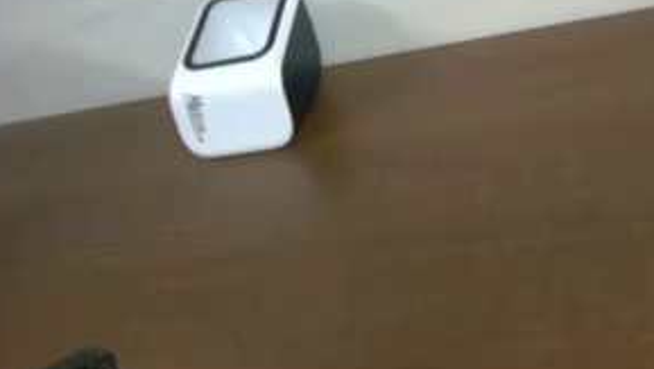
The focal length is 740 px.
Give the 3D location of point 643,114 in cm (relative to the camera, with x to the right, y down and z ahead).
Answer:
(20.2, -4.4, 44.1)

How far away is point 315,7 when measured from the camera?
0.647 meters

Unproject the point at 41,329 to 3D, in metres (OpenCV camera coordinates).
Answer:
(-0.159, 0.081, 0.470)

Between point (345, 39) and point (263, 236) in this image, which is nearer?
point (263, 236)

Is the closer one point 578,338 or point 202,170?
point 578,338

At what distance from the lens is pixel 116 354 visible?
1.399ft

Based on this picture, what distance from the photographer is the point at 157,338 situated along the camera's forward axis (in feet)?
1.395

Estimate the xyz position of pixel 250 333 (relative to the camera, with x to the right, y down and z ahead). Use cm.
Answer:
(-3.7, 7.6, 40.1)

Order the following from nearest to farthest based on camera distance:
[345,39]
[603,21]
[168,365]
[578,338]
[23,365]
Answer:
[578,338], [168,365], [23,365], [603,21], [345,39]

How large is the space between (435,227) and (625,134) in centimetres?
13.4

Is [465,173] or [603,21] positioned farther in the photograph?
[603,21]

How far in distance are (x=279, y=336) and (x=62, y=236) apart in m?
0.234

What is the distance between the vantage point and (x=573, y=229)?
37.7 cm

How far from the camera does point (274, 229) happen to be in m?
0.476

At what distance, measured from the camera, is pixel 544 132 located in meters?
0.464

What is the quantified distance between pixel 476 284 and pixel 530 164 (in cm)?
10.7

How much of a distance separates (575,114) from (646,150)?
0.067 m

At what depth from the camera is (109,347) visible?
432 millimetres

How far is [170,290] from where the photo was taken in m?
0.458

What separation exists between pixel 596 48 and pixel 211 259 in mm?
317

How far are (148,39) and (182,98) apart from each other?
173mm

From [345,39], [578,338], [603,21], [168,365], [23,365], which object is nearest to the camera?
[578,338]

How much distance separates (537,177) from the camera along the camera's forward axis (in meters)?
0.424
